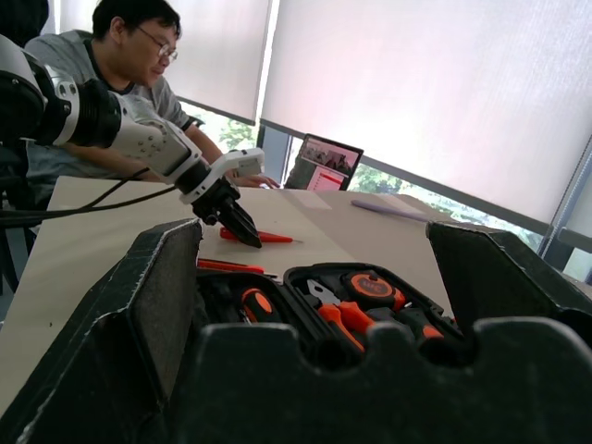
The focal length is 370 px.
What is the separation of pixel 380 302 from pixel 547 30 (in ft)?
2.613

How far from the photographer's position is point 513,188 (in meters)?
0.847

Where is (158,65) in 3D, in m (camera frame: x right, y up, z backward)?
(-0.337, 0.394, -0.925)

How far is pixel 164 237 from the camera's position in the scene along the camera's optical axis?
0.253 ft

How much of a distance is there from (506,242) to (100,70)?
107.2cm

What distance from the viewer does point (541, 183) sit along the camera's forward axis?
0.811 metres

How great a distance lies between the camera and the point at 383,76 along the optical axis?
1.125 metres

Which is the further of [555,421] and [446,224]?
[446,224]

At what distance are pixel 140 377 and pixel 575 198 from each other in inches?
37.81

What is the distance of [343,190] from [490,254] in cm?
105.8

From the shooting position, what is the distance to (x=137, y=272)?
2.56 inches

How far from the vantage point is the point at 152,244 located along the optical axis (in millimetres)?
73

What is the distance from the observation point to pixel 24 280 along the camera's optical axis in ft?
1.161

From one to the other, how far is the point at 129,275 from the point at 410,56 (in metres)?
1.153

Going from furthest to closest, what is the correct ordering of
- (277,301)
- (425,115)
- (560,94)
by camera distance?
(425,115)
(560,94)
(277,301)

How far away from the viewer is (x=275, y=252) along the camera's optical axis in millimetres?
526

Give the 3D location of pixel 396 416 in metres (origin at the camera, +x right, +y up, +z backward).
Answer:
(0.012, -0.022, -0.041)

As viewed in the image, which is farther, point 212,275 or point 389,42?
point 389,42

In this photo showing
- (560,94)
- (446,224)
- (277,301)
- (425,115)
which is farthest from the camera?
(425,115)

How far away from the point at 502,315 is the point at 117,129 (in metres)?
0.372

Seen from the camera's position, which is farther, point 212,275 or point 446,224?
point 212,275

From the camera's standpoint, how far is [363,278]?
41.3 centimetres

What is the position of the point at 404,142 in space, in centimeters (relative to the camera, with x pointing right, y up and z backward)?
(33.2, 22.4, -106.5)
